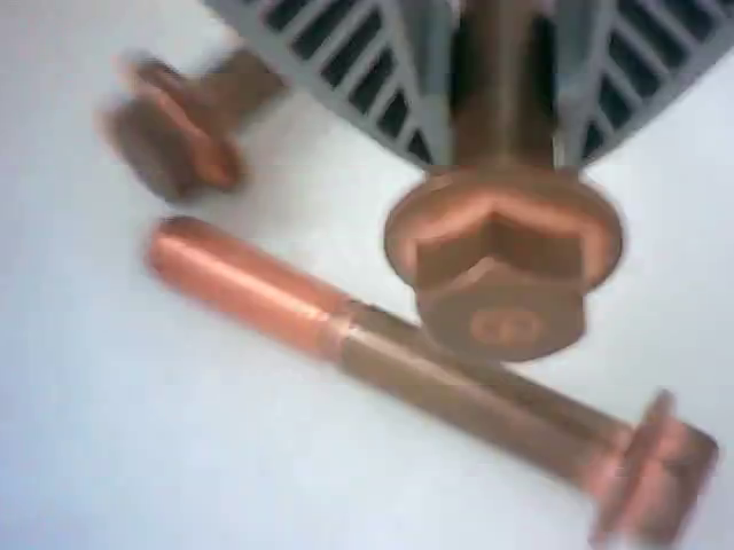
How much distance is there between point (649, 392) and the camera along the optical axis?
0.186 meters

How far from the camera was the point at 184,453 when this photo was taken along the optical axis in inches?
8.15

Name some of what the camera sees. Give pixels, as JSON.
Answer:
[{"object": "copper bolt", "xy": [504, 264]}]

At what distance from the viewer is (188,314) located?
0.604 ft
